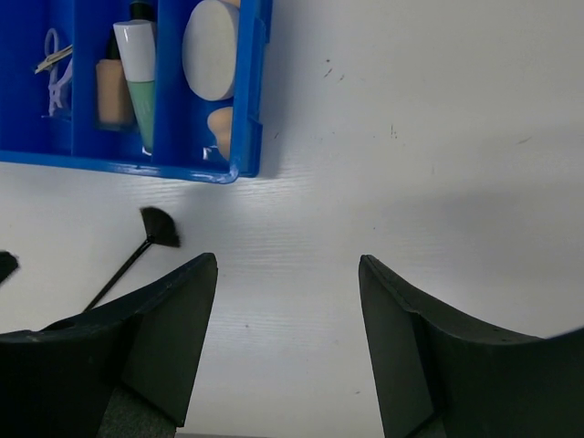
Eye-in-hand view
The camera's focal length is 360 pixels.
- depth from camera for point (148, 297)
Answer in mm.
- 94mm, roughly.
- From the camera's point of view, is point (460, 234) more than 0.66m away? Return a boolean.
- false
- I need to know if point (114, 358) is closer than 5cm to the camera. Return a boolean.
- false
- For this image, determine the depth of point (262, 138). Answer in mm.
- Looks like 369mm.
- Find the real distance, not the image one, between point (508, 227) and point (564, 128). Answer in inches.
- It's about 4.1in.
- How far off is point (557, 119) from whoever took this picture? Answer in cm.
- 32.8cm, roughly.
